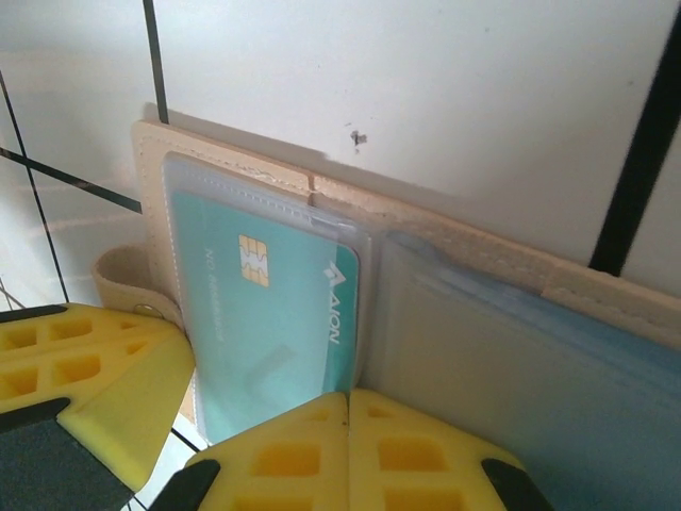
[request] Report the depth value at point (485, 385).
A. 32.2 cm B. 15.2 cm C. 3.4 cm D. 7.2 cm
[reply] D
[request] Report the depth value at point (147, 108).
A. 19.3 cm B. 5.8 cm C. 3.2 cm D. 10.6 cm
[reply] D
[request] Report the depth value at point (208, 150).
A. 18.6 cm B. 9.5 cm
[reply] B
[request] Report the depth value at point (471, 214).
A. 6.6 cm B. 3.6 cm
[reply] A
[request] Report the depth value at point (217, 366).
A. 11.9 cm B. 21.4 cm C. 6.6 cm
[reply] A
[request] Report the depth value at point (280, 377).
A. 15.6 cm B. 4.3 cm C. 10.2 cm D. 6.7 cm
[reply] C
